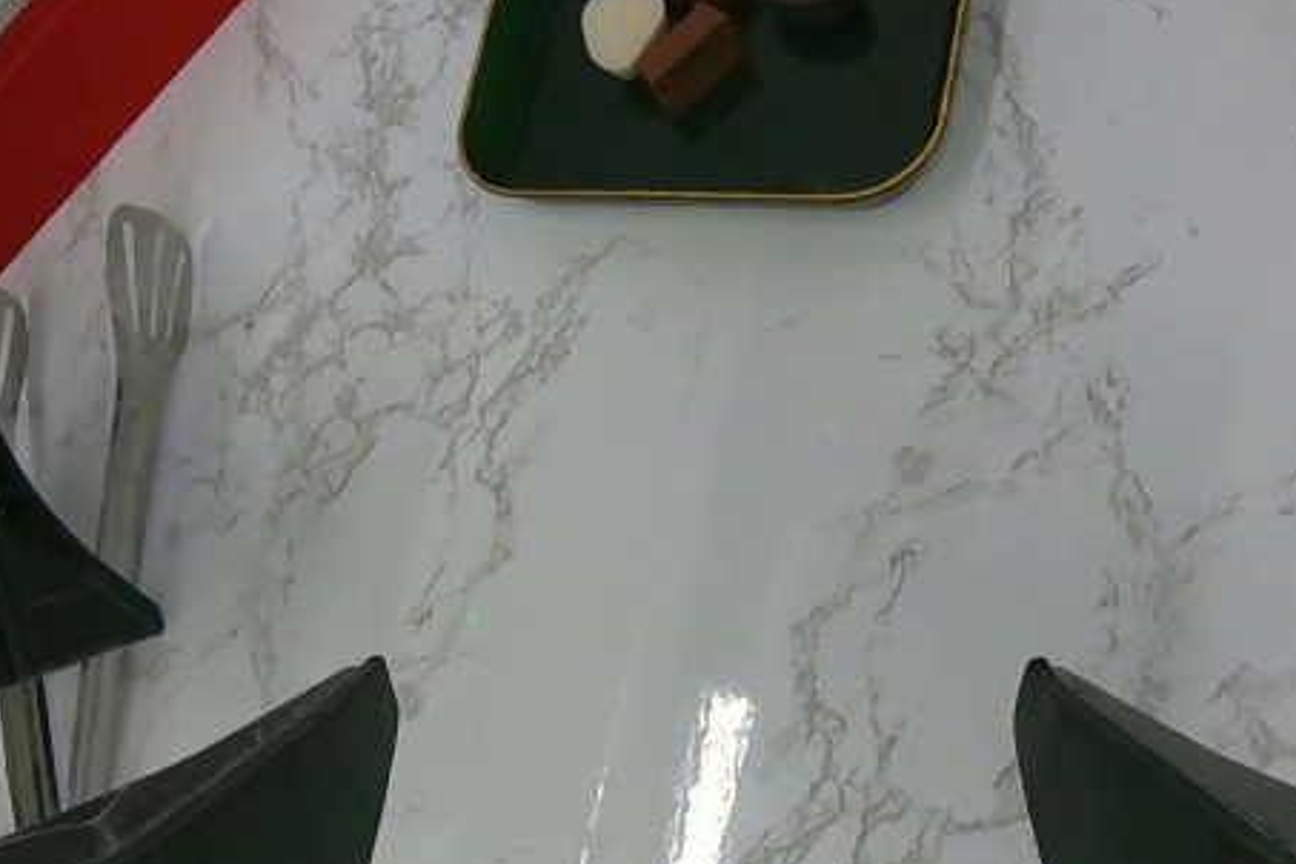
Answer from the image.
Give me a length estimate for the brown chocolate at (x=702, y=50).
3.7 cm.

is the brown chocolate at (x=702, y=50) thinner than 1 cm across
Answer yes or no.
No.

